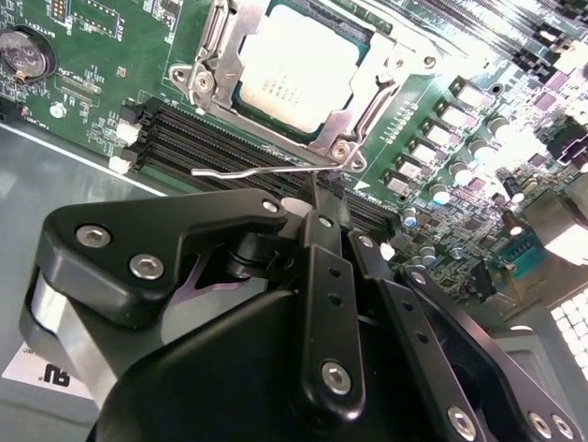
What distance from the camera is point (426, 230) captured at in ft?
0.69

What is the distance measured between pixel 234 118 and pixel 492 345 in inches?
5.44

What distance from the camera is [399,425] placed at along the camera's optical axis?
6.9cm

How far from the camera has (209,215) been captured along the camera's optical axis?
95 millimetres

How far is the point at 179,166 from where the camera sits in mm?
195

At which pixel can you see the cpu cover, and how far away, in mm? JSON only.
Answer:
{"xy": [368, 95], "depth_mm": 159}

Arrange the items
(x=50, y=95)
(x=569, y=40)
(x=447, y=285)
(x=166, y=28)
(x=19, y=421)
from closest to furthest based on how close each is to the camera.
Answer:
(x=19, y=421) < (x=569, y=40) < (x=166, y=28) < (x=50, y=95) < (x=447, y=285)

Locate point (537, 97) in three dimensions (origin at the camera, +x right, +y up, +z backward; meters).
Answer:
(0.105, 0.053, -0.157)

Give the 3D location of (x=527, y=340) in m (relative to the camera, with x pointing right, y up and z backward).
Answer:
(0.116, -0.059, -0.183)

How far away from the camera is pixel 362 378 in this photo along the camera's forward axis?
6.6 cm

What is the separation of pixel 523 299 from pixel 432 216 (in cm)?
6.7

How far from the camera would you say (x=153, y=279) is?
70mm

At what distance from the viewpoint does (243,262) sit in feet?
0.36

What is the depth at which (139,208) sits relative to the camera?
0.09 metres

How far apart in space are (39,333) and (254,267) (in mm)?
55

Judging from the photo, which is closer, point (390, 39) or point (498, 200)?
point (390, 39)

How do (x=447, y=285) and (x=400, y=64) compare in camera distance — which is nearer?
(x=400, y=64)

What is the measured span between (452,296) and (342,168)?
121mm

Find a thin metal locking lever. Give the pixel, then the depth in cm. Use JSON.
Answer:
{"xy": [248, 171], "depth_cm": 18.7}
